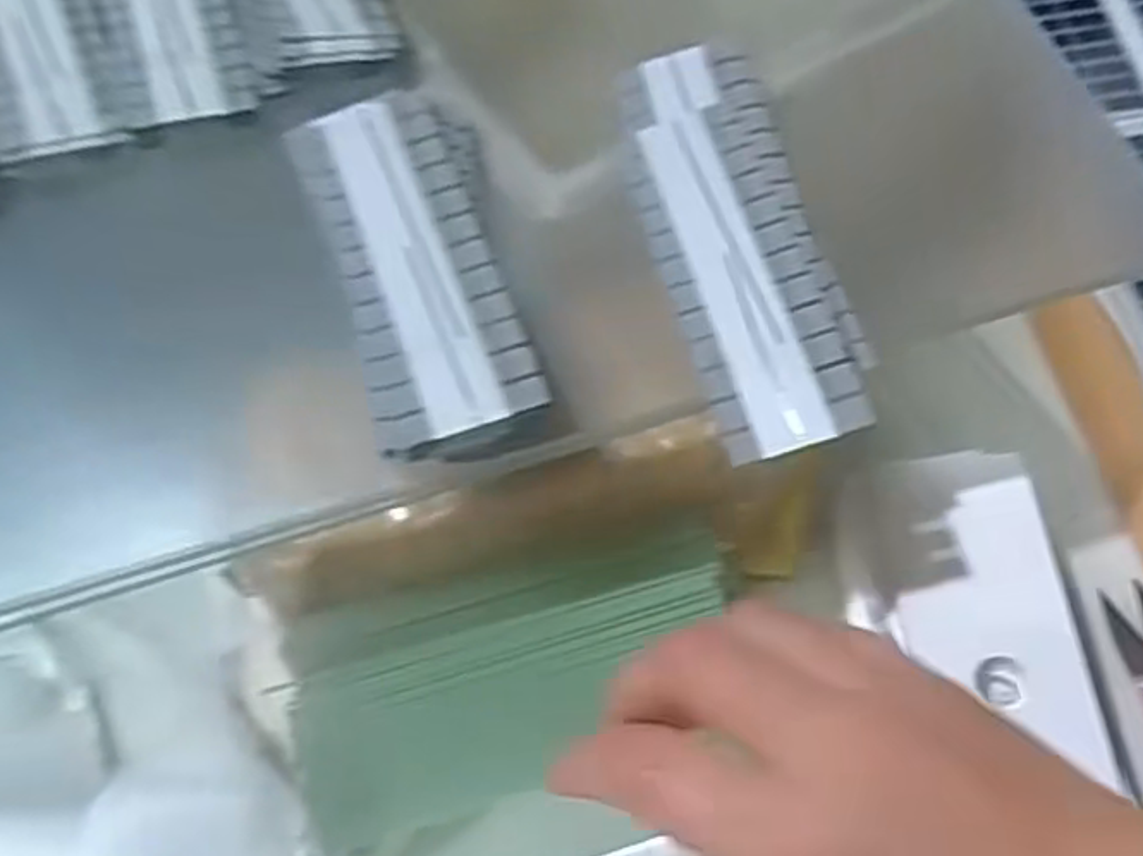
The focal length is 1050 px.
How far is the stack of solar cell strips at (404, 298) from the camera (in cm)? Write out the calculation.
Edge pixels: (365, 101), (476, 453)
Real size ≈ 10.5 cm
Apparent size = √((476 − 365)² + (453 − 101)²) = 369 px
Depth = focal length × real size / apparent size = 1050 × 10.5 / 369 = 29.9 cm
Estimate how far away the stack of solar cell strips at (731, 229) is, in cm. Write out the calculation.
Edge pixels: (663, 54), (814, 444)
Real size ≈ 12.1 cm
Apparent size = √((814 − 663)² + (444 − 54)²) = 418 px
Depth = focal length × real size / apparent size = 1050 × 12.1 / 418 = 30.4 cm
